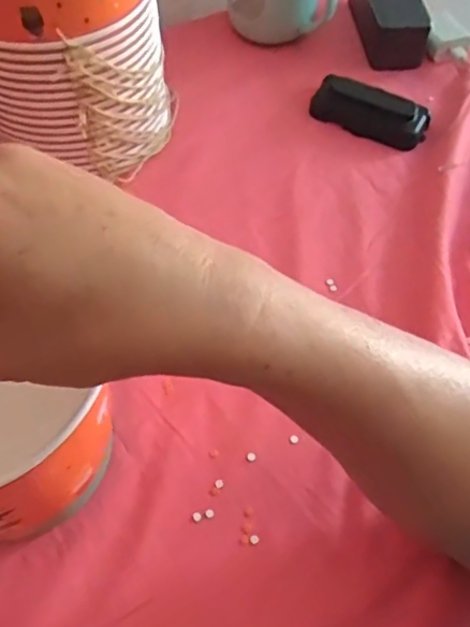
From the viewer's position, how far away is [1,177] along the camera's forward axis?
201 millimetres

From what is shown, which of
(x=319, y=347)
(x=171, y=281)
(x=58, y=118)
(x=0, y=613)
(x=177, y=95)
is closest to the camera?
(x=171, y=281)

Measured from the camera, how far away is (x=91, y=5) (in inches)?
17.04

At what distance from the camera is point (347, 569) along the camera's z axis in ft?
1.26

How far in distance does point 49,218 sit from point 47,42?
11.61 inches

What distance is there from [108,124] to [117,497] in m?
0.29

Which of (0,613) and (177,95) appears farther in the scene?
(177,95)

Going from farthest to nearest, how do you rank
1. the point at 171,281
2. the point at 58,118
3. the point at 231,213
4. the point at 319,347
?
1. the point at 231,213
2. the point at 58,118
3. the point at 319,347
4. the point at 171,281

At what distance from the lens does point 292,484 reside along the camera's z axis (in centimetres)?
40.5

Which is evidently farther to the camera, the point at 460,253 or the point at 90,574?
the point at 460,253

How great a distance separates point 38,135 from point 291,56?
0.30 meters

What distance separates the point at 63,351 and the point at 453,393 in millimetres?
170

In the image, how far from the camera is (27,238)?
0.19m

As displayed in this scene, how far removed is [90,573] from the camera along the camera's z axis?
369mm

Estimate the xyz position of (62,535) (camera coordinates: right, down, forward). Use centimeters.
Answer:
(-10.6, 13.6, 38.0)

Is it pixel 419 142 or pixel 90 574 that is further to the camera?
pixel 419 142

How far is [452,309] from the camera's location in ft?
1.54

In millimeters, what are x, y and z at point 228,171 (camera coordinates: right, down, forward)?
(-6, -128, 564)

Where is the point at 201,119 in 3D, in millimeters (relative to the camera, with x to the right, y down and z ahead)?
(-32, -185, 601)

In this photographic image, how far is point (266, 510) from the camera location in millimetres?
398

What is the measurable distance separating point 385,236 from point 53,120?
283mm

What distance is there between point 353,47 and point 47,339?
579 mm

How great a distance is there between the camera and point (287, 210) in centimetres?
53.3
